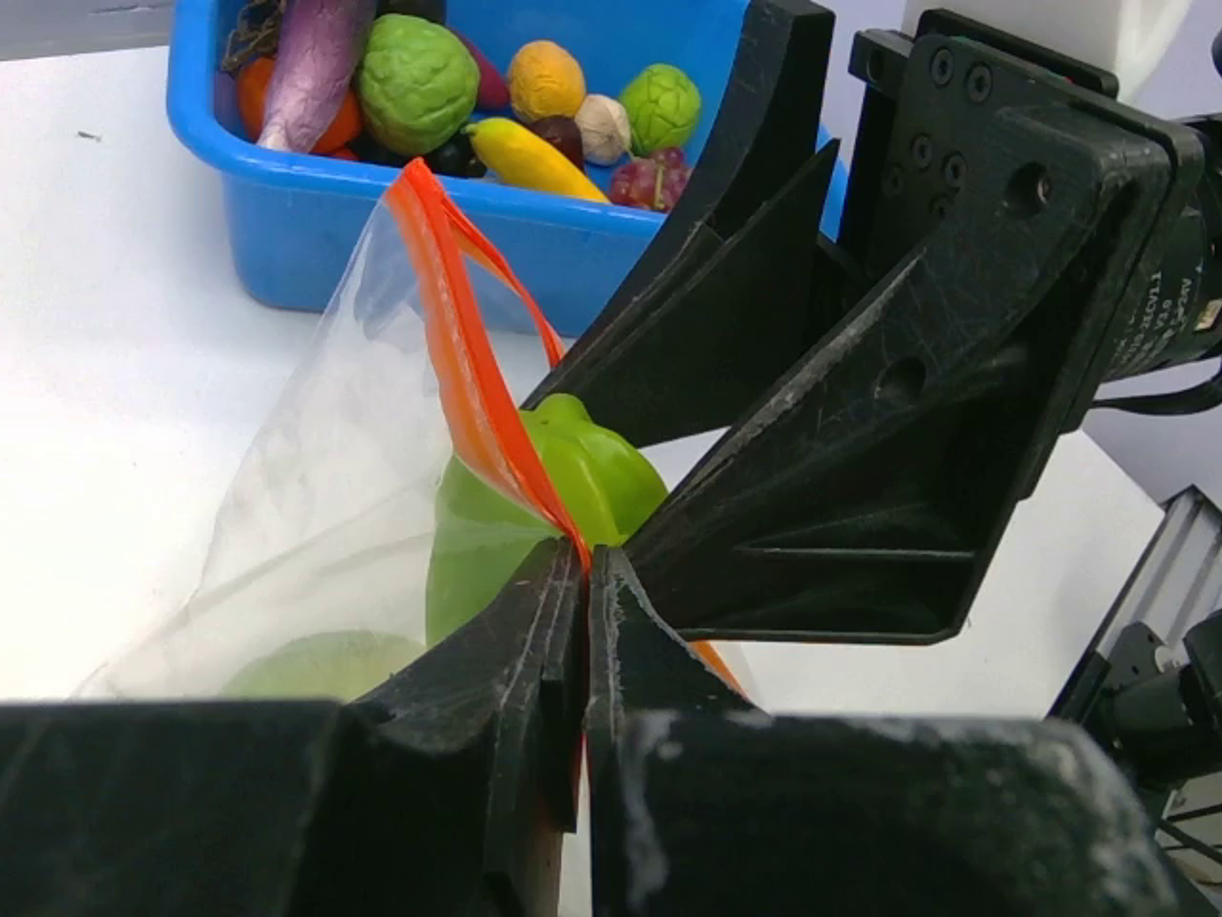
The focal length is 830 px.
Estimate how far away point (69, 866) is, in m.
0.03
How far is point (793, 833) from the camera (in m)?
0.03
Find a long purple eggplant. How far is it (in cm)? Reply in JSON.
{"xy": [319, 42], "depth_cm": 41.3}
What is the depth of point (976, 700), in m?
0.52
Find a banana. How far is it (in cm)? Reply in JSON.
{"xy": [516, 153], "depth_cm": 48.9}
